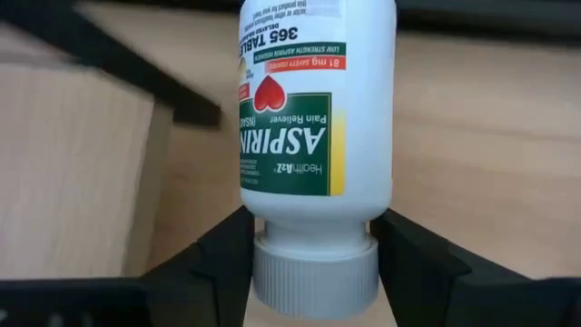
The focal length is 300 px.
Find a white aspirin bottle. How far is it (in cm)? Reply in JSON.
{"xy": [318, 44], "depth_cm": 7.7}
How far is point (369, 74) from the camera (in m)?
0.080
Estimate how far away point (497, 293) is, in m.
0.049
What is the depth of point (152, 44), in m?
0.144
